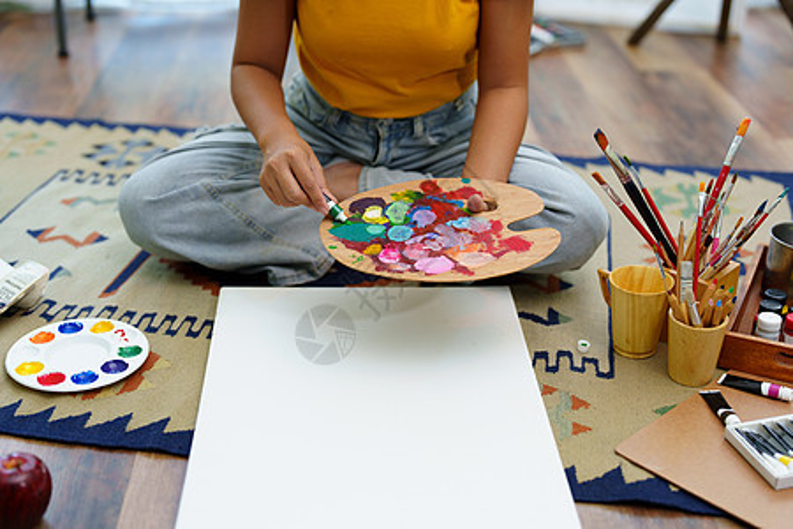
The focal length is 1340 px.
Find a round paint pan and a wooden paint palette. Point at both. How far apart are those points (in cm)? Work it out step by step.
Round paint pan: at (76, 355), depth: about 170.9 cm
Wooden paint palette: at (437, 231), depth: about 172.0 cm
Offset across the image: about 48.7 cm
Depth offset = 172.0 - 170.9 = 1.1 cm
Straight-line distance = sqrt(offset across the image^2 + depth offset^2) = sqrt(48.7^2 + 1.1^2) = 48.7 cm
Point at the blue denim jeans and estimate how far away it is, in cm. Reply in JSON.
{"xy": [288, 240], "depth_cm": 189.7}
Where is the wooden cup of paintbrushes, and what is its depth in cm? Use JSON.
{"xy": [691, 256], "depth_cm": 169.6}
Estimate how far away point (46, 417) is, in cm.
162.1
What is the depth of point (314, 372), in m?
1.664
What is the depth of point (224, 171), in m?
1.907
